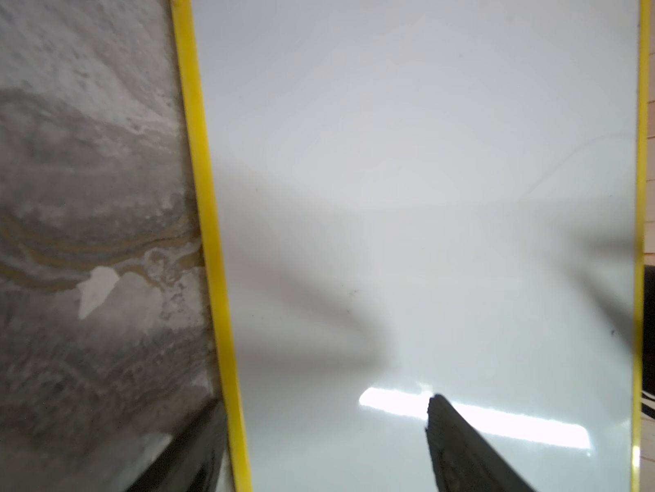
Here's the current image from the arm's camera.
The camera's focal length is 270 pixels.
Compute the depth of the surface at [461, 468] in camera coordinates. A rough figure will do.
7 cm
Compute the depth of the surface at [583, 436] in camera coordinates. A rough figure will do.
14 cm
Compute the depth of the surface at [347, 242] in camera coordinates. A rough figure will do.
10 cm
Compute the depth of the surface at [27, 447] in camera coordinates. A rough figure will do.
6 cm
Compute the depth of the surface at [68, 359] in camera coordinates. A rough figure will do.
7 cm
